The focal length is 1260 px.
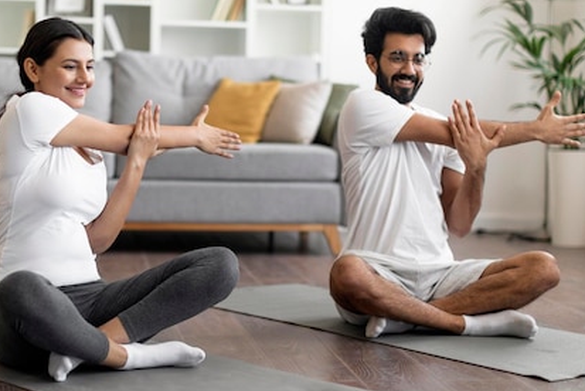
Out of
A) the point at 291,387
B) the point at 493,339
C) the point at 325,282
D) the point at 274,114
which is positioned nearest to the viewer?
the point at 291,387

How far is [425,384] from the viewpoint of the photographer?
9.60 ft

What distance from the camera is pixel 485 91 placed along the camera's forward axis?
729 cm

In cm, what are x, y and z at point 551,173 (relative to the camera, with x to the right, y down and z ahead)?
(136, -11, 659)

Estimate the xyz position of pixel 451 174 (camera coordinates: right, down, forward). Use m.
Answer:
(0.46, -0.06, 3.67)

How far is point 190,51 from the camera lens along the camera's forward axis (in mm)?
7270

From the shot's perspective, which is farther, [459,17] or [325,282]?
[459,17]

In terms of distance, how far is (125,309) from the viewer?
300 centimetres

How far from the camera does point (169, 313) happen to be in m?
2.99

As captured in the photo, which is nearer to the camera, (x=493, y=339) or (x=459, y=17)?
(x=493, y=339)

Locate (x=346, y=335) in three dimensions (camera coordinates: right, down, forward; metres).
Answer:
(0.15, 0.40, 3.57)

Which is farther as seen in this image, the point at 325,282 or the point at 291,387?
the point at 325,282

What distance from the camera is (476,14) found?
286 inches

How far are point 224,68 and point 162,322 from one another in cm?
346

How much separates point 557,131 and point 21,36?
450 centimetres

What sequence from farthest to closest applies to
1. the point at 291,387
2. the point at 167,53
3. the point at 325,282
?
the point at 167,53, the point at 325,282, the point at 291,387

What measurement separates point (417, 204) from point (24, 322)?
1.27 m

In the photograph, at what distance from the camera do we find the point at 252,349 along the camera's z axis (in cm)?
337

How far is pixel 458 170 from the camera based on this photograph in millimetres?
3666

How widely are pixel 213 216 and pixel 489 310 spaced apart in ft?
7.76

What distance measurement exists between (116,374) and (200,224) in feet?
9.23

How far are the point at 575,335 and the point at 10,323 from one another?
1678mm

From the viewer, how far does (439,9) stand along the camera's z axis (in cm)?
724
